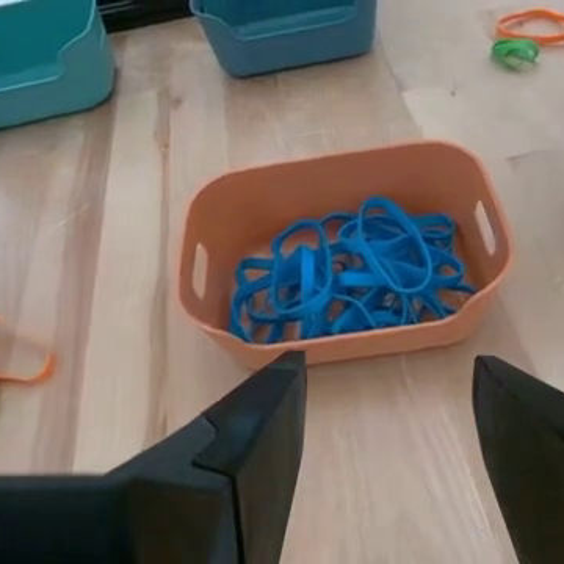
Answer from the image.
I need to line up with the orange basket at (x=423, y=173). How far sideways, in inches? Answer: From here, 1.3in to the right.
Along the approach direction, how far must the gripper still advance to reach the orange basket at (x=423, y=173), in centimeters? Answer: About 19.0cm, forward only.
